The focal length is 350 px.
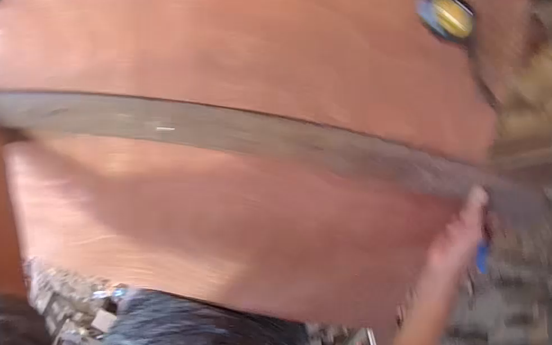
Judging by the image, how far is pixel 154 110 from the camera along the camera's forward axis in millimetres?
390

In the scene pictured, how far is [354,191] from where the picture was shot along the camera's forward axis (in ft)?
1.44

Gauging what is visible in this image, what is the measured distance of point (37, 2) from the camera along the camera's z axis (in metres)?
0.32

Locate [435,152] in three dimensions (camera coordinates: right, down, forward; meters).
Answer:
(0.207, -0.030, 0.410)

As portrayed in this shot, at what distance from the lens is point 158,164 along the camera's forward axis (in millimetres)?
429

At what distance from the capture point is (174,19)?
34.9 cm

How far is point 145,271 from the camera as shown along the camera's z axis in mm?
514

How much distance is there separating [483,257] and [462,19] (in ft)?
0.94

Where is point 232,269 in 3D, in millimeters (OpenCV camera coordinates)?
(-64, 146, 506)

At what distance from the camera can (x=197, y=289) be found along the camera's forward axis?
52.3 centimetres

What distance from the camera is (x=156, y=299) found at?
1.725 feet

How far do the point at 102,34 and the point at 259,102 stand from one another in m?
0.20

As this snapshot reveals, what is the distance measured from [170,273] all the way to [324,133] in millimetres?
322

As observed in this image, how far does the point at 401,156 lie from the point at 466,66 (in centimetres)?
14.7

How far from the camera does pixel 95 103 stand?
0.38 m

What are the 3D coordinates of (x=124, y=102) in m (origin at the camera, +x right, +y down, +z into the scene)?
(-0.179, -0.089, 0.384)
